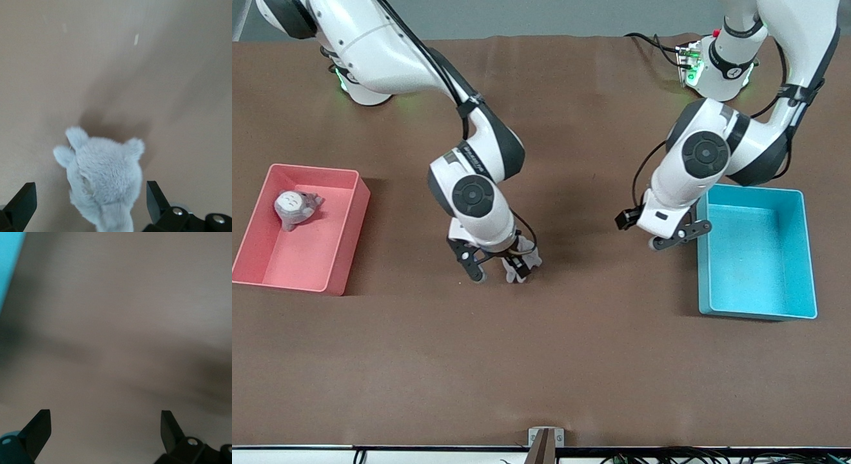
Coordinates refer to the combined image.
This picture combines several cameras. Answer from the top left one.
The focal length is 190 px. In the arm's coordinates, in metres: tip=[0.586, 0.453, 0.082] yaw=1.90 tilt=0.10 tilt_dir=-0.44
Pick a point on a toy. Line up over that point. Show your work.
Toy: pixel (104, 179)
Where the gripper would land: (91, 184)
Gap right in the picture ≈ 0.010 m
Gap up in the picture ≈ 0.005 m
Picture right, in the arm's axes = (cos(yaw), sin(yaw)) = (cos(1.90), sin(1.90)) = (-0.323, 0.946)
Picture up, in the arm's axes = (-sin(yaw), cos(yaw)) = (-0.946, -0.323)
Move = gap right · picture right + gap up · picture up = 0.010 · (-0.323, 0.946) + 0.005 · (-0.946, -0.323) = (-0.008, 0.008) m
New position = tip + move = (0.586, 0.453) + (-0.008, 0.008) = (0.578, 0.461) m
Length of the move = √((-0.008)² + 0.008²) = 0.011 m
Lined up already (within 0.02 m)? 0.011 < 0.02, so yes
